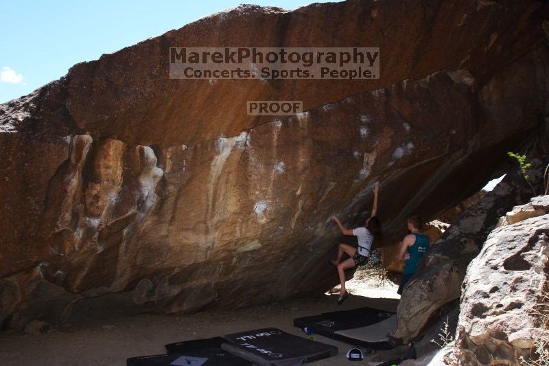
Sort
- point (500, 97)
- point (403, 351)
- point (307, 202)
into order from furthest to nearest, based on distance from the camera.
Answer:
point (500, 97)
point (307, 202)
point (403, 351)

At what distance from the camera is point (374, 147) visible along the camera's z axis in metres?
4.96

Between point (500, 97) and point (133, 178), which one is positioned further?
point (500, 97)

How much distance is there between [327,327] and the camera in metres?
5.00

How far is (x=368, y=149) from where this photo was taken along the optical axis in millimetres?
4945

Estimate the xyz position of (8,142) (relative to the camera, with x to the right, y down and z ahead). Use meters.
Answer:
(-1.89, -0.29, 3.87)

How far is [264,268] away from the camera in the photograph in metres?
5.39

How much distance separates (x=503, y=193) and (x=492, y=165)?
194 centimetres

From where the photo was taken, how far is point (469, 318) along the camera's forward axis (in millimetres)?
2873

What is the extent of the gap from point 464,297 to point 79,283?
118 inches

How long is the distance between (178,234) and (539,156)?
3.46 meters

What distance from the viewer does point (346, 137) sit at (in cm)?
485

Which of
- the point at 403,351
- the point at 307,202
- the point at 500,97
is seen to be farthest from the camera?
the point at 500,97

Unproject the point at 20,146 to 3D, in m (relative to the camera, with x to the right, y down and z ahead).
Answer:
(-1.82, -0.26, 3.91)

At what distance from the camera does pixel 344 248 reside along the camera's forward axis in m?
5.71

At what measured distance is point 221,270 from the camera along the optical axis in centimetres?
512

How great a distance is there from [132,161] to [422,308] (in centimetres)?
256

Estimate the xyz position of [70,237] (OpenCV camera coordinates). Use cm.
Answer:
(-157, 42, 417)

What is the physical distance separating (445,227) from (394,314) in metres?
4.00

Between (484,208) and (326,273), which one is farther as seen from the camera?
(326,273)

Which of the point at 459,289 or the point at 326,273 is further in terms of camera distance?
the point at 326,273

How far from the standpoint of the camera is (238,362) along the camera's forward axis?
155 inches

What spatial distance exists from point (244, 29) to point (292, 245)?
204cm
